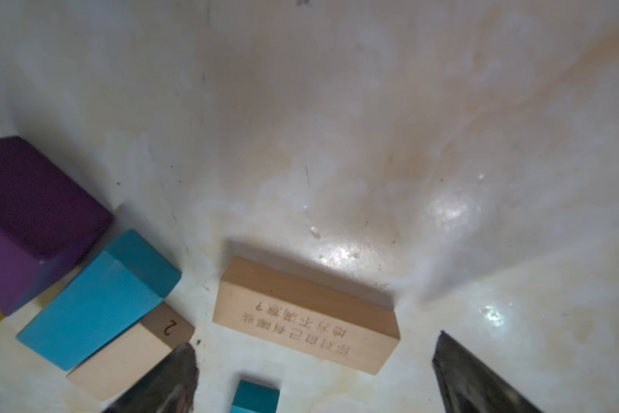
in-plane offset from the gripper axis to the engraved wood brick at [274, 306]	1.8 cm to the left; 1.2 cm up
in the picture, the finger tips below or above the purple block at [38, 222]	below
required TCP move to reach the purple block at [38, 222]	9.7 cm to the left; 4.7 cm up; 1.2 cm forward
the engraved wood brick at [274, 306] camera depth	10.0 cm
